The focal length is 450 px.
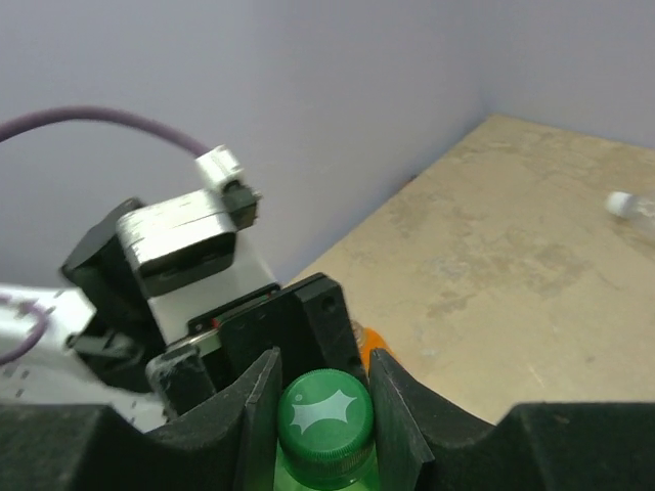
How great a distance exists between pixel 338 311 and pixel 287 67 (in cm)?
59.8

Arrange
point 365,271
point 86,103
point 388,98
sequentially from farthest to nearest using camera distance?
point 388,98, point 365,271, point 86,103

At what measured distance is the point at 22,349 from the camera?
0.336m

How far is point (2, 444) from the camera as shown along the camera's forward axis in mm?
32

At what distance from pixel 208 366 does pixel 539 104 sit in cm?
79.1

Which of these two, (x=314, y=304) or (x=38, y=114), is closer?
(x=314, y=304)

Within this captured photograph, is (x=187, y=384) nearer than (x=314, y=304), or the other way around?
(x=187, y=384)

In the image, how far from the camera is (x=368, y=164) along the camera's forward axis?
0.856 metres

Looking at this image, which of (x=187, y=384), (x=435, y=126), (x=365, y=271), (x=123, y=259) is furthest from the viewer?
(x=435, y=126)

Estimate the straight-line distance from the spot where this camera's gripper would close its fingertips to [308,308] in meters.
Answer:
0.064

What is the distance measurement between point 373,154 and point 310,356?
674mm

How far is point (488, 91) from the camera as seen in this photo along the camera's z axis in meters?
0.884

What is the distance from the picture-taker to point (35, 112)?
59.4 centimetres

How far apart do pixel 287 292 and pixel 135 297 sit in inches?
3.99

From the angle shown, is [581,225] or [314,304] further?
[581,225]

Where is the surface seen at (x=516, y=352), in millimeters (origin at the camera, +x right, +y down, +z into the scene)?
(232, 132, 540)

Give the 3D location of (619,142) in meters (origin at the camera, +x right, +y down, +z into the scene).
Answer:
(0.460, -0.162, 0.690)

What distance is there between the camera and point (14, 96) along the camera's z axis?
57.8 centimetres

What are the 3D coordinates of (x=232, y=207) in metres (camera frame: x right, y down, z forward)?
(-0.041, -0.017, 0.193)

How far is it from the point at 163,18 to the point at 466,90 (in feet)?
1.875

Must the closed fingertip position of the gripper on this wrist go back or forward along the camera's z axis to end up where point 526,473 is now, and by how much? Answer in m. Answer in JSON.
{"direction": "back", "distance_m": 0.112}

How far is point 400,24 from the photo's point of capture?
2.525 ft

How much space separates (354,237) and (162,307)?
2.170ft

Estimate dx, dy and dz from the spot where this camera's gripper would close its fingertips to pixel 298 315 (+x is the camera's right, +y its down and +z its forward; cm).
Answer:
(-1.3, -0.3, 7.1)

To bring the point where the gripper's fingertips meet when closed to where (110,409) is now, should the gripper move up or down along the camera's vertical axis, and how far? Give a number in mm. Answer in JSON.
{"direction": "up", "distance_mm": 25}

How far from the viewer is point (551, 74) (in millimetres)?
726

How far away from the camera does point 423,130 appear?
0.879m
